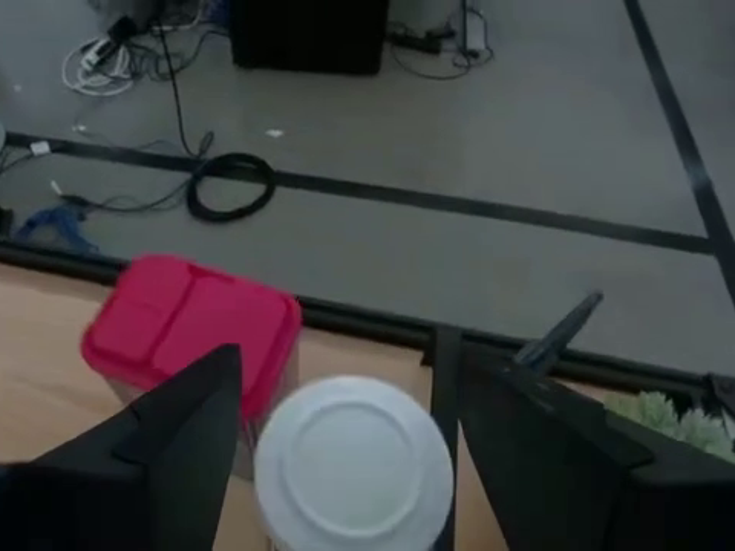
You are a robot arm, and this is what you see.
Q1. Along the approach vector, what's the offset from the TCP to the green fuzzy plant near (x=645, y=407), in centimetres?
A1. 13.1 centimetres

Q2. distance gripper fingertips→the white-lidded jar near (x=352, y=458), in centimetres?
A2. 2.4 centimetres

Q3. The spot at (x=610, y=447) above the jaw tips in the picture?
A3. No

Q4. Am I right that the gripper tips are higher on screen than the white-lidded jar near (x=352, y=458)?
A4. Yes

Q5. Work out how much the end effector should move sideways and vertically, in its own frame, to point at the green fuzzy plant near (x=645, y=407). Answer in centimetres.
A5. Right by 17.6 centimetres; down by 10.6 centimetres

